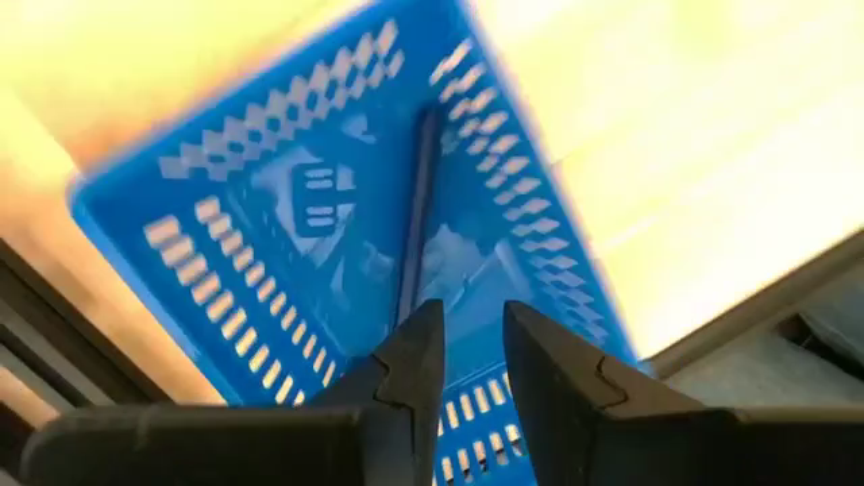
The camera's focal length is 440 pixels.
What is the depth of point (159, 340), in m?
0.194
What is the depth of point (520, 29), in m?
0.168
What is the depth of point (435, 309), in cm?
9.9
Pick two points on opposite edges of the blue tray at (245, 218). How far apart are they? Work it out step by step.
Real span ≈ 12.5 cm
Edge pixels: (217, 387), (553, 181)
Span in pixels = √((553 - 217)² + (387 - 181)²) = 394 px
